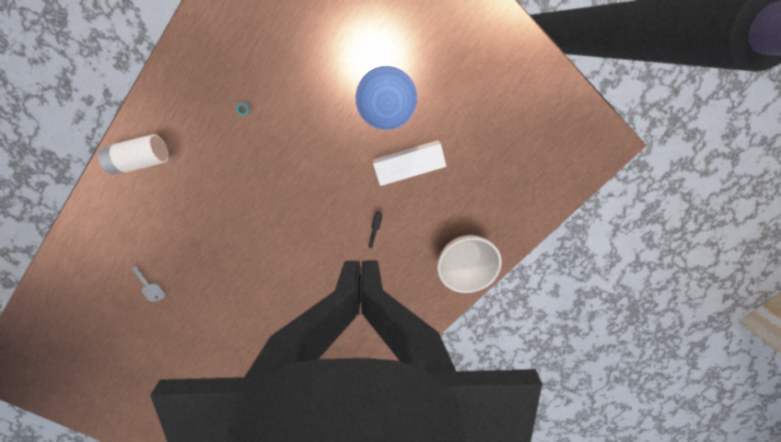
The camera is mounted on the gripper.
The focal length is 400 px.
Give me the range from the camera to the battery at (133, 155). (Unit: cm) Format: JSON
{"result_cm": 44.5}

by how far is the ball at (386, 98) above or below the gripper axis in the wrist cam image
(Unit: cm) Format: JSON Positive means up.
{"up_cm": 3.3}

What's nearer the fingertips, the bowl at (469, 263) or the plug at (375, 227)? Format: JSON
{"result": "plug"}

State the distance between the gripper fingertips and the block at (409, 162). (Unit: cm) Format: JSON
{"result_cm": 32.5}

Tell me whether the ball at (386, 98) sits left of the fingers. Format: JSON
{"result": false}

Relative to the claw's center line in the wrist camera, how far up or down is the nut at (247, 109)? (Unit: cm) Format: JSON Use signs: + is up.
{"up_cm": 1.4}

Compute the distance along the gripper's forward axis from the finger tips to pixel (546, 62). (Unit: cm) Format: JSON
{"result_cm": 34.2}

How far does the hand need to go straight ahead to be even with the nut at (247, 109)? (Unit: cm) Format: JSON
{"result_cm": 32.6}

